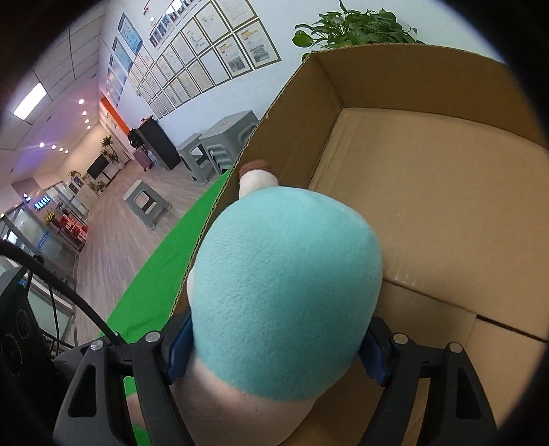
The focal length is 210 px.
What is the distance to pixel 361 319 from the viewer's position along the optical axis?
0.263 feet

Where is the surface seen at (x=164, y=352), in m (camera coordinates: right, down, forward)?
(-0.047, 0.050, 0.071)

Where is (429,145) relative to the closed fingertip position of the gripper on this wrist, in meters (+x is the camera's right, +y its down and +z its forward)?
(0.131, -0.114, 0.003)

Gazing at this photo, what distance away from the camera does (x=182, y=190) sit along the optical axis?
2035 mm

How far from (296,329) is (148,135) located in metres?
3.306

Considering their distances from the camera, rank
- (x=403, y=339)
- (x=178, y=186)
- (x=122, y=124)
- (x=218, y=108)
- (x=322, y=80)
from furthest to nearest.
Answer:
1. (x=122, y=124)
2. (x=178, y=186)
3. (x=218, y=108)
4. (x=322, y=80)
5. (x=403, y=339)

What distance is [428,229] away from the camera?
120 mm

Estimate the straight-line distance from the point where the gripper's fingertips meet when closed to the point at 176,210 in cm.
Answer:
196.8

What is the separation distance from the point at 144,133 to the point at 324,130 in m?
3.189

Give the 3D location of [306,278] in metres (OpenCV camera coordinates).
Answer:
(0.011, 0.015, 0.074)

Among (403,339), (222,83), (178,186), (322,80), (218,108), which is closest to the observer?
(403,339)

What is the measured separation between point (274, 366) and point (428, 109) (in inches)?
9.35

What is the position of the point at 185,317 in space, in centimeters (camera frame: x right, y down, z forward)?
(-4.5, 4.0, 9.3)

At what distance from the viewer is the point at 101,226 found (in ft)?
9.873

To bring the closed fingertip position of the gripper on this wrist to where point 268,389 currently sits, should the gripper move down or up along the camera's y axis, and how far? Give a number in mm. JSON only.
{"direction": "down", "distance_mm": 28}

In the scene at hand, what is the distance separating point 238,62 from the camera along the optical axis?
1.022 metres

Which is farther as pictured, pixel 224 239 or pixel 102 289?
pixel 102 289

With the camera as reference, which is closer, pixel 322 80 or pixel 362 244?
pixel 362 244

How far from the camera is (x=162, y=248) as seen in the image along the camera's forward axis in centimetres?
40.4

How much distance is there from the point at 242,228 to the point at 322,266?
1.35 inches

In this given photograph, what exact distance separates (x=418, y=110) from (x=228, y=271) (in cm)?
22.0

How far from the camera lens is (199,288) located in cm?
8.6

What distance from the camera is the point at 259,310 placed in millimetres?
74

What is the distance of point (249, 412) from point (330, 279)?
71mm

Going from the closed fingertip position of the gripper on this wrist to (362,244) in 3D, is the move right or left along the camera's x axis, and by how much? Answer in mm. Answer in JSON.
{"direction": "right", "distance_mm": 35}

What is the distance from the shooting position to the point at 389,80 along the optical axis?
137mm

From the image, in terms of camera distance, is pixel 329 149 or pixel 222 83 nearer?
pixel 329 149
